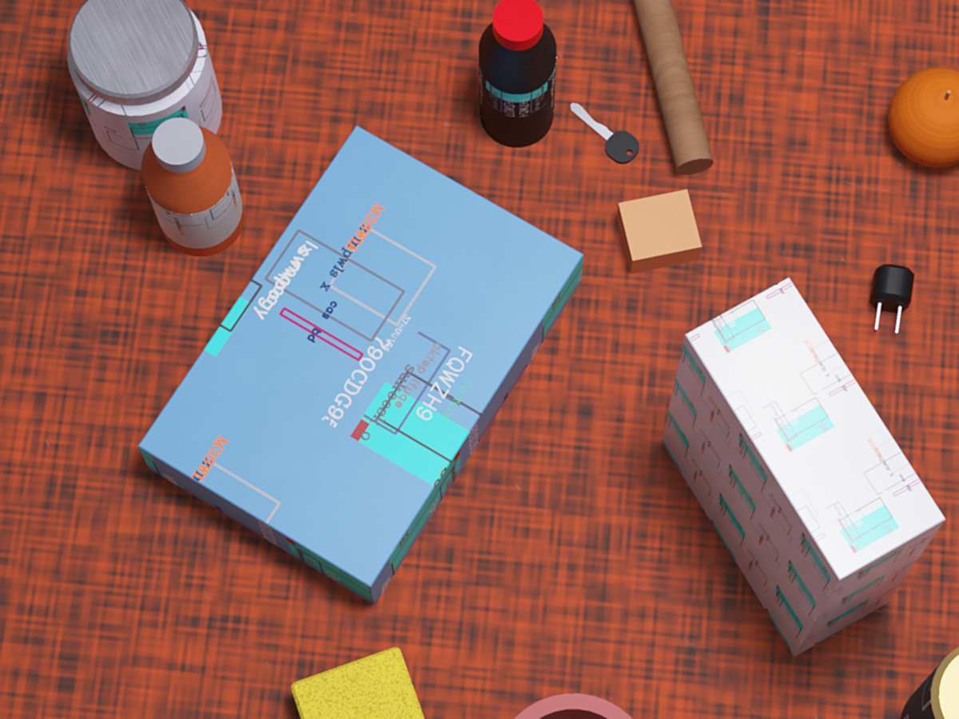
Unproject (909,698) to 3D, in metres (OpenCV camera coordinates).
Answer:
(0.255, 0.201, 1.448)

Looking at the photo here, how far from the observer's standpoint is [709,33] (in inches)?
62.64

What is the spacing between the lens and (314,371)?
4.819 feet

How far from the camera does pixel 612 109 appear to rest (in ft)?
5.168

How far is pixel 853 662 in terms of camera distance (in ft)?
4.800

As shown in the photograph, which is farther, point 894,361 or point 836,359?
point 894,361

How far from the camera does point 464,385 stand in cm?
146.5

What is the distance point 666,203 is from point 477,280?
0.443ft

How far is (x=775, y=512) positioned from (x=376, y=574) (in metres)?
0.250

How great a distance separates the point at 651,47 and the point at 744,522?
13.27 inches

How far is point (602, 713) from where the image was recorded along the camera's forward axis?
1407mm

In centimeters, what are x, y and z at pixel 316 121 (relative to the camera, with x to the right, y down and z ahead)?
(-10.5, -15.4, 157.5)

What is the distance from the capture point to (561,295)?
149.7 cm

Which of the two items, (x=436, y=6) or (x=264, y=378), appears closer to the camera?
(x=264, y=378)

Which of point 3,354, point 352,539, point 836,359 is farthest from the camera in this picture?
point 3,354

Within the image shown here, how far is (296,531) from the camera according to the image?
143.8cm

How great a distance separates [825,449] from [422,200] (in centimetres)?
33.9
